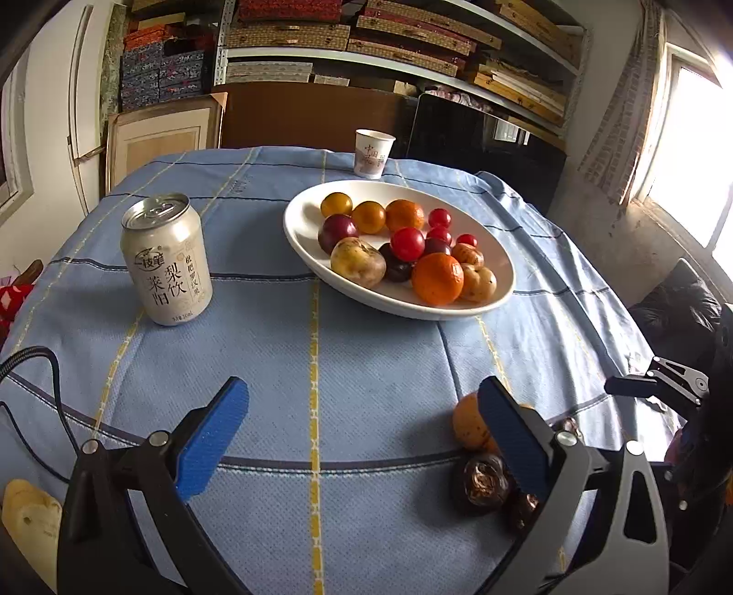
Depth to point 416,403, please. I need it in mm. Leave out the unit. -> 189
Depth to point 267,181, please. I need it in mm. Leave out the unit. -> 411
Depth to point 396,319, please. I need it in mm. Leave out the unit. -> 242
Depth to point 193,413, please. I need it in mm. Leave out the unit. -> 78
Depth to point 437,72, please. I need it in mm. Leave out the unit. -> 975
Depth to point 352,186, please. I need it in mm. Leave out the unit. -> 362
